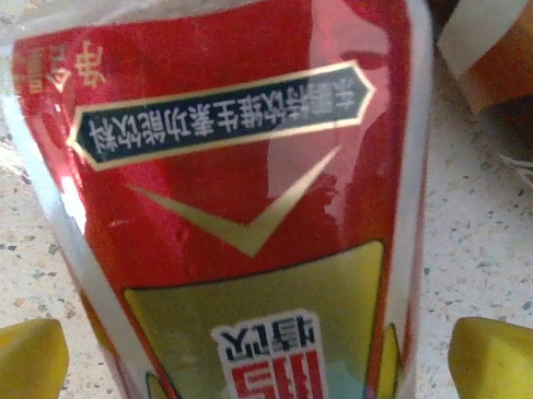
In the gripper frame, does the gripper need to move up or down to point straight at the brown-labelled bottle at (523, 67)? up
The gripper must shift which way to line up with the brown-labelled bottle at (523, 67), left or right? right
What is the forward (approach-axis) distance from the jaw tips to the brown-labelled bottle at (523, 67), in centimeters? 1.9 cm
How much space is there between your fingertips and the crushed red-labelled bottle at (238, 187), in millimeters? 49 mm
